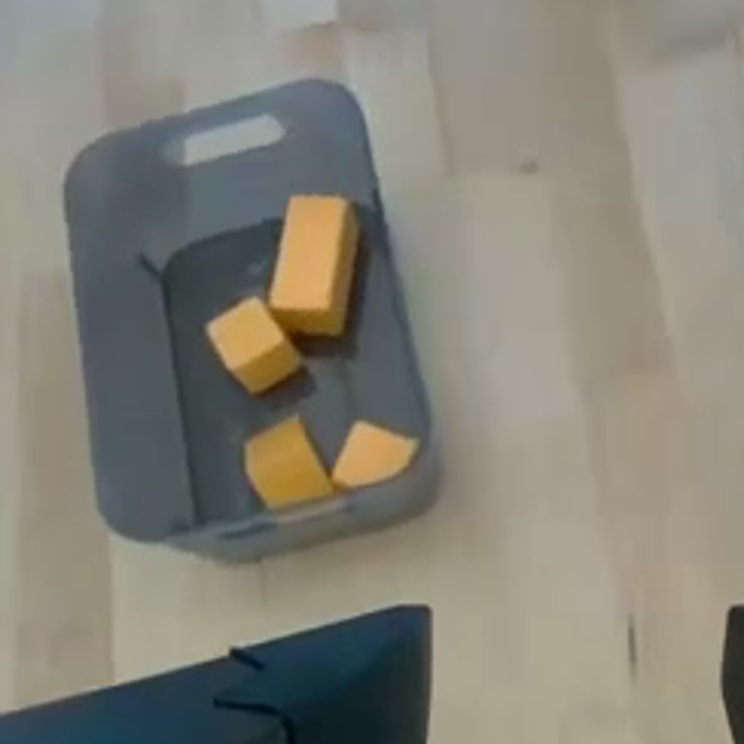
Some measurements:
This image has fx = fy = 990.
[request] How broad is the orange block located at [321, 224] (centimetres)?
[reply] About 4 centimetres.
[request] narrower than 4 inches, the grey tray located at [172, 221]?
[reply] no
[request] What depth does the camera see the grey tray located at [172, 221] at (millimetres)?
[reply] It's 507 millimetres away.
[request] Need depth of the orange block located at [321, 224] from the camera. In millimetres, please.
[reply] 481 millimetres, roughly.
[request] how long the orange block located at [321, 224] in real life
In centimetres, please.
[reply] Estimated 7 centimetres.
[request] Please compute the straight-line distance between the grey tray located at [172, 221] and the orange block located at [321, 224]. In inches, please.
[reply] Around 3 inches.
